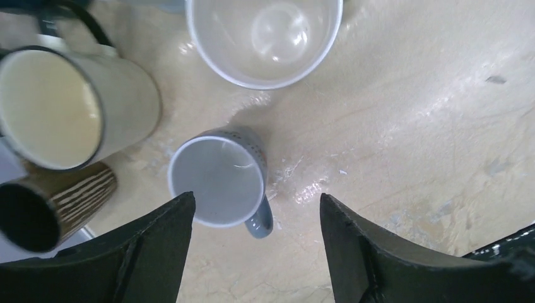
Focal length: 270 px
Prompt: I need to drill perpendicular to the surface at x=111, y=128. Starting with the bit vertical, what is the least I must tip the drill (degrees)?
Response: 89 degrees

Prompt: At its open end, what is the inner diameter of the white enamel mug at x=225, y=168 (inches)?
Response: 2.5 in

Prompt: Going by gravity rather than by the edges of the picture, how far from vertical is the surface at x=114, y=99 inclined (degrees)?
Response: 4 degrees

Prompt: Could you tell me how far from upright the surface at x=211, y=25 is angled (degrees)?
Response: 13 degrees

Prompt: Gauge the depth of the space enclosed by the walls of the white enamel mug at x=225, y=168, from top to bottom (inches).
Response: 3.5 in

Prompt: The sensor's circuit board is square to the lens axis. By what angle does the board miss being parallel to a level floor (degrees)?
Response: 18 degrees

